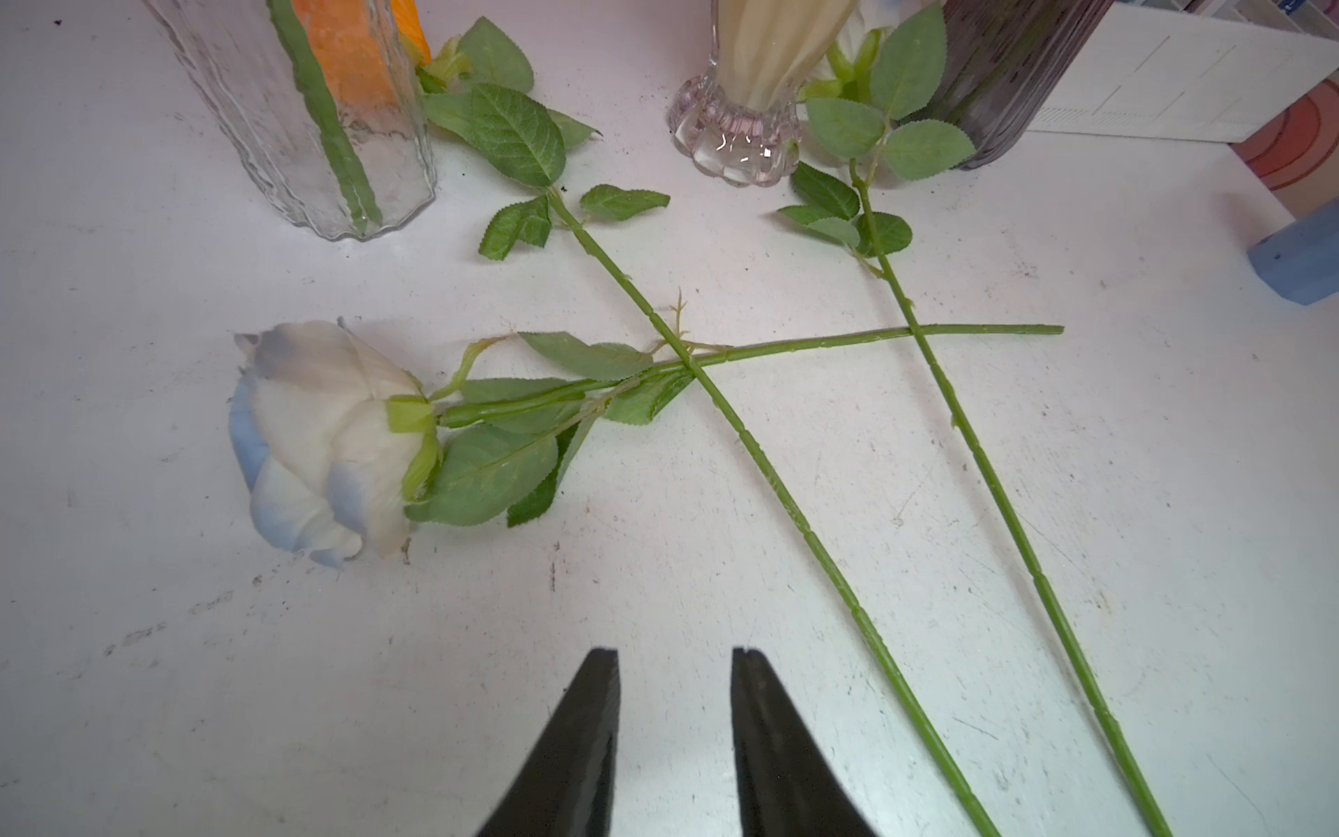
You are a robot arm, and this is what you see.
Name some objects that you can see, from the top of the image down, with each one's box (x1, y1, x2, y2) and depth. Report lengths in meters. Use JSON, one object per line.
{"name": "clear glass vase", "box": [144, 0, 435, 240], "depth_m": 0.173}
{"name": "clear glass vase", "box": [667, 0, 856, 187], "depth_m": 0.283}
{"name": "dark glass vase", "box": [923, 0, 1112, 169], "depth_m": 0.300}
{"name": "white artificial rose", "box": [229, 322, 423, 567], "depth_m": 0.134}

